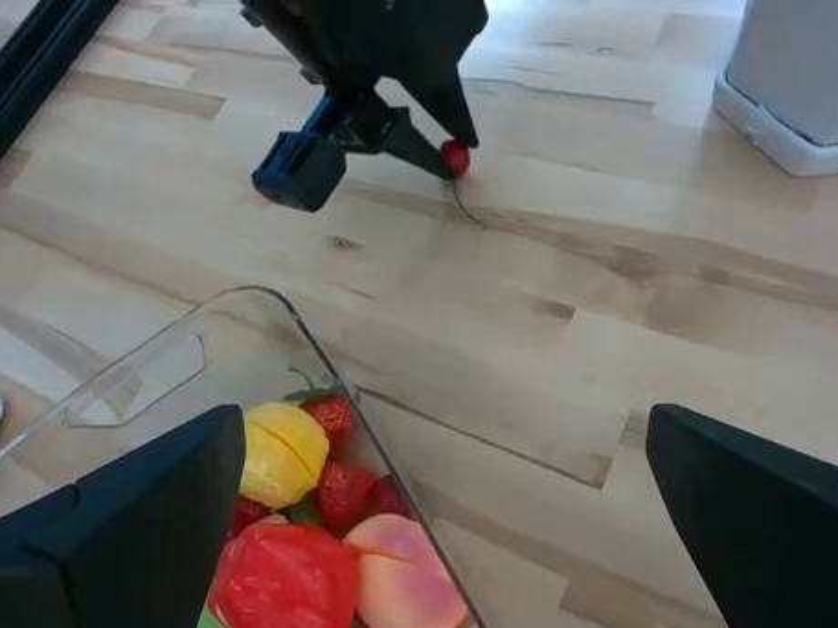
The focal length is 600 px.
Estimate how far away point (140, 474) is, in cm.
7.6
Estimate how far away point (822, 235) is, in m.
0.307
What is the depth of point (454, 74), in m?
0.326
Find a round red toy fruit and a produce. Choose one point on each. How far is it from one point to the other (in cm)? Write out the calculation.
Round red toy fruit: pixel (285, 590), depth ~ 23.5 cm
Produce: pixel (285, 434), depth ~ 27.9 cm
Difference across the image ~ 5.5 cm
Depth difference = 27.9 - 23.5 = 4.4 cm
Total distance = sqrt(difference across the image**2 + depth difference**2) = sqrt(5.5**2 + 4.4**2) = 7.0 cm
